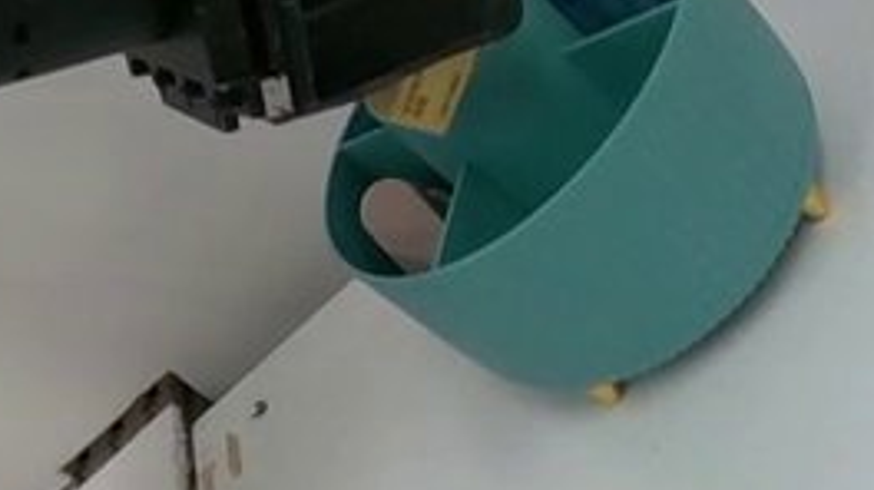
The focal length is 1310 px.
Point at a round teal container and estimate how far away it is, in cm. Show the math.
Position in the image: (633, 167)
Edge pixels: (416, 316), (765, 31)
Apparent size = sqrt((765 - 416)^2 + (316 - 31)^2) = 451 px
Physical size ≈ 13.2 cm
Distance = focal length * physical size / apparent size = 1310 * 13.2 / 451 = 38.3 cm
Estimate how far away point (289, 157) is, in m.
0.61
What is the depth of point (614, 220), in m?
0.37
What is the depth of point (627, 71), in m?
0.39
